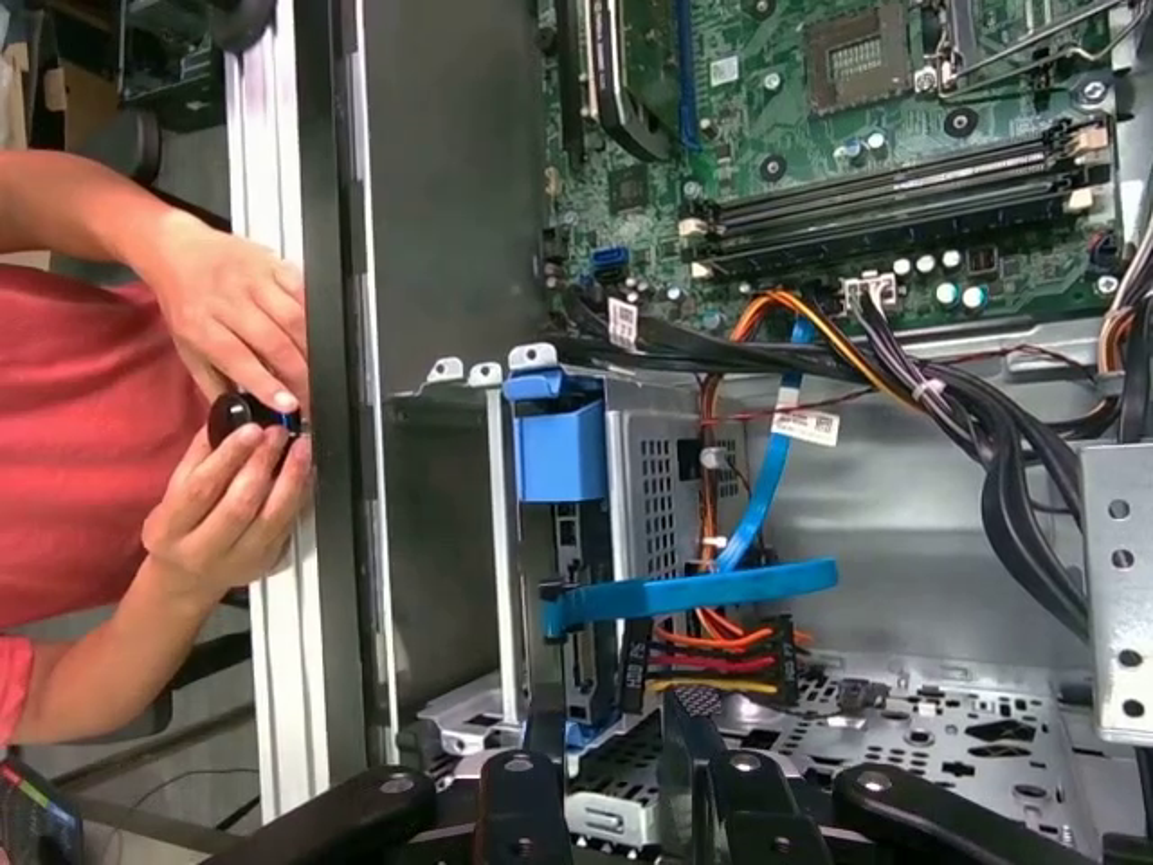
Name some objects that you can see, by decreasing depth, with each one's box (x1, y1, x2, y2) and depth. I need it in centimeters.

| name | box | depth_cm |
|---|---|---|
| green motherboard | [540, 0, 1119, 333] | 33.9 |
| blue flat cable | [674, 0, 703, 151] | 33.1 |
| blue flat cable | [715, 319, 814, 573] | 27.1 |
| blue flat cable | [540, 559, 838, 640] | 16.6 |

